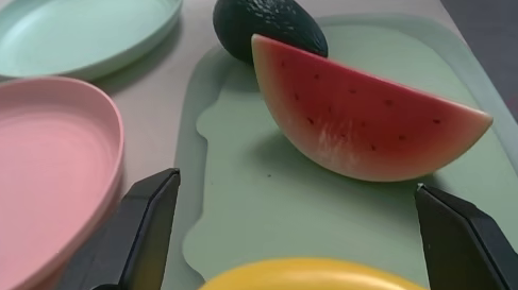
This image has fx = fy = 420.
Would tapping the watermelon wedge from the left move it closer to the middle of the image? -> no
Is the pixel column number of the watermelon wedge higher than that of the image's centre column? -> yes
